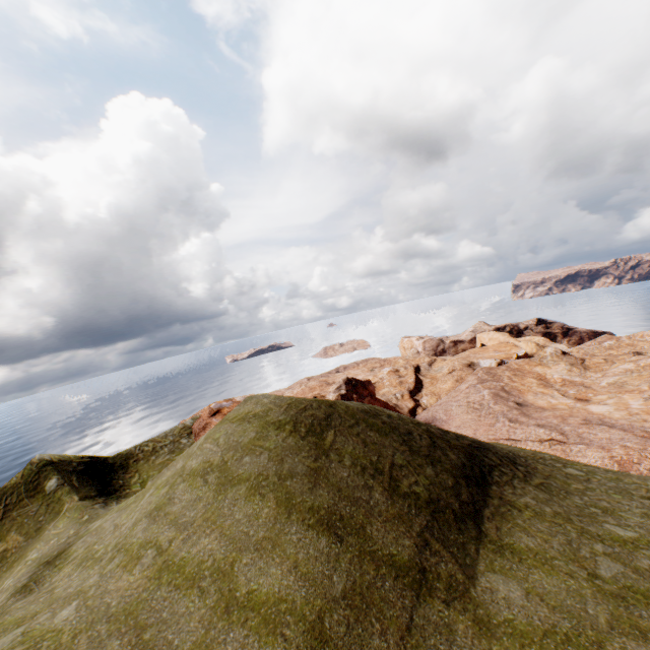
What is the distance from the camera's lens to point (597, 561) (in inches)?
428

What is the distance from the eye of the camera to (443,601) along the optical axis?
8.99 m

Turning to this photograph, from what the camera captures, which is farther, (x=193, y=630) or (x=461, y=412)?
(x=461, y=412)

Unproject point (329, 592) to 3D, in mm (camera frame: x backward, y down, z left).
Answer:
(-8891, 7321, -125)

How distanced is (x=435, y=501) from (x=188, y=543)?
902 centimetres

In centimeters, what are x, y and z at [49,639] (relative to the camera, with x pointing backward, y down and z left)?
(-888, 858, 753)

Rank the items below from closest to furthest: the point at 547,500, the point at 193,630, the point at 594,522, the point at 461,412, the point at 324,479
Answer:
the point at 193,630, the point at 324,479, the point at 594,522, the point at 547,500, the point at 461,412

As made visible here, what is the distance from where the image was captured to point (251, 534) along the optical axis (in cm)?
1065

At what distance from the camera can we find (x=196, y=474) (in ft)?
45.6

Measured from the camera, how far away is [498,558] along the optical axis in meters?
10.7

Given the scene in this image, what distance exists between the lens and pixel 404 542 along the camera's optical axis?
10.5 m

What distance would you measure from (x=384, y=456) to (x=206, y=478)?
7.56 meters

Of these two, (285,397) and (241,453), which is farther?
(285,397)

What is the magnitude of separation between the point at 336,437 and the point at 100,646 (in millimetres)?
9514

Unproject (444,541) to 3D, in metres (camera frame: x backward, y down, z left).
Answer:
(-10.88, 7.26, -4.00)

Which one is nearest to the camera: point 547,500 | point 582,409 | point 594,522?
point 594,522

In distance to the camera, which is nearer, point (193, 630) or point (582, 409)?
point (193, 630)

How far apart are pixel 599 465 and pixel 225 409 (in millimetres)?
32556

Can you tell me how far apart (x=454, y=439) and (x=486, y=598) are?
9549mm

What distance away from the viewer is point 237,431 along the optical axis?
50.4 ft

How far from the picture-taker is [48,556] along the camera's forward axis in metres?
16.7

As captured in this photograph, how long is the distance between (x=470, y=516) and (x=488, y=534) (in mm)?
788

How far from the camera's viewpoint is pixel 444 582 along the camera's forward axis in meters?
9.54
